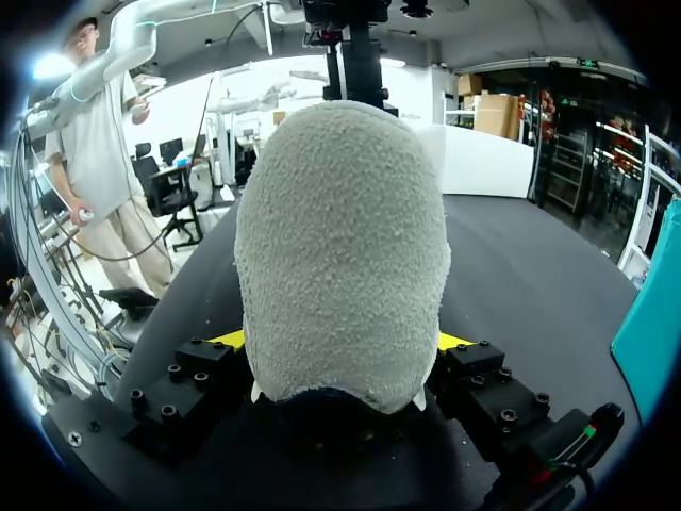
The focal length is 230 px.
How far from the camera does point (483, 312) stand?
0.147m

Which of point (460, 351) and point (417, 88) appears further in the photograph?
point (417, 88)

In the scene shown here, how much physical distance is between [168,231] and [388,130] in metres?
2.484

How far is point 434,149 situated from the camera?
0.398 meters

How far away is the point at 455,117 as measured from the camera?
381.7 cm

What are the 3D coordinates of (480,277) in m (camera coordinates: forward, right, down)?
(0.185, 0.132, 0.025)

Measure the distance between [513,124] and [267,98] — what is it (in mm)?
3092

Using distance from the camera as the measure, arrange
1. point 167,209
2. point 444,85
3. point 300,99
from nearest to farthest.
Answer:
point 167,209
point 300,99
point 444,85

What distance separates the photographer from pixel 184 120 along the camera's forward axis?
3101mm

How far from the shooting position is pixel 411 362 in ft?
0.198

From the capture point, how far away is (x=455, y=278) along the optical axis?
0.612 ft

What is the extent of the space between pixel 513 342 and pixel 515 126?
11.442ft

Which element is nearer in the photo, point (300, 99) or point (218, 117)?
point (218, 117)

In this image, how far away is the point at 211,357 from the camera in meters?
0.064

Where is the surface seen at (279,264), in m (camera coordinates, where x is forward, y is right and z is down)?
(0.058, -0.017, 0.003)

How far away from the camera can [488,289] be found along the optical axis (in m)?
0.170

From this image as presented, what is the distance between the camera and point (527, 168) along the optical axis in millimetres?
400

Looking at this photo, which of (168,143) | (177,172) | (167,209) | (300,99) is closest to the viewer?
(177,172)

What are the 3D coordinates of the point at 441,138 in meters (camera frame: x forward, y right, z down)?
(0.367, 0.191, -0.217)

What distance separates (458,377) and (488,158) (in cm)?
48.7

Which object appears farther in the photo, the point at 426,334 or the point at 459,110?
the point at 459,110

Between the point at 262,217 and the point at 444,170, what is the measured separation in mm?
425

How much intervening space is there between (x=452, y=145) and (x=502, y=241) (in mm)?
223
